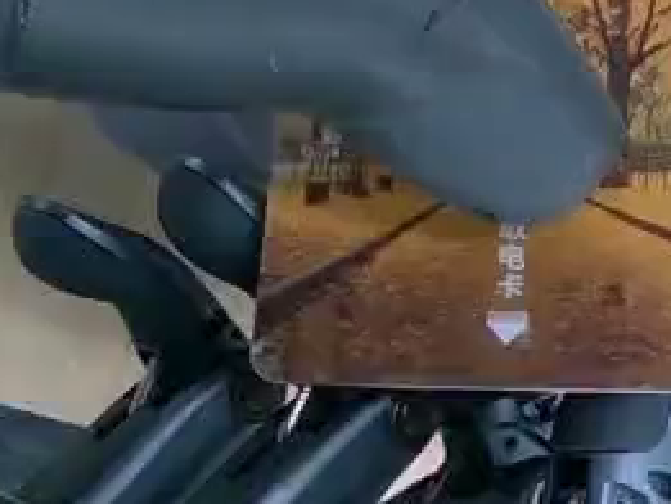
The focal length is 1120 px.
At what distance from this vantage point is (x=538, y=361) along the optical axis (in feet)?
0.39

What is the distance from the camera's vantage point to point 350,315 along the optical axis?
0.400ft

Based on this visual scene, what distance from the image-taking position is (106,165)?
18.5cm

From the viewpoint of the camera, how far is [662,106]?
0.12m

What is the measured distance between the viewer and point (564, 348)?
11.7 cm

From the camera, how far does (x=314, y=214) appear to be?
0.408 feet
